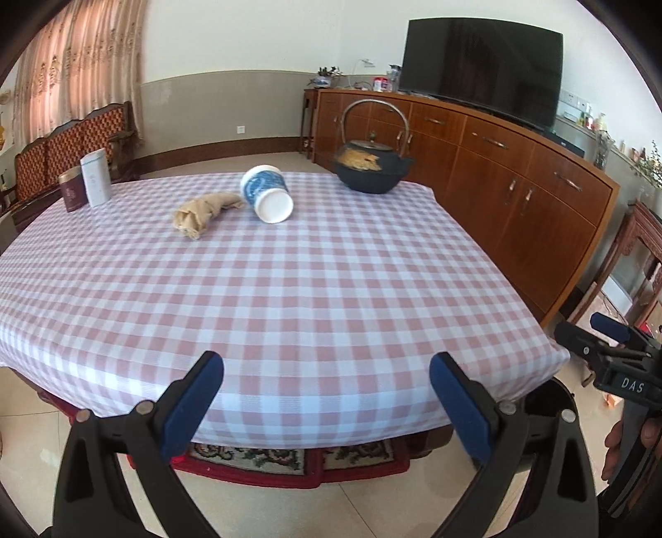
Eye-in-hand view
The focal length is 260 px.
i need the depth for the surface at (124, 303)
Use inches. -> The surface at (124, 303) sits about 8.1 inches away.
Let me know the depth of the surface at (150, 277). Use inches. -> It's 9.5 inches away.
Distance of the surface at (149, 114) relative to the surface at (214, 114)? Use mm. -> About 706 millimetres, straight-line.
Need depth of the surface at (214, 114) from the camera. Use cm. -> Around 196.0 centimetres.
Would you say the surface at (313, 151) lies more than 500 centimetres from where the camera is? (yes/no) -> No
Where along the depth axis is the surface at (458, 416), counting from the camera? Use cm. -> I'd say 7.5 centimetres.
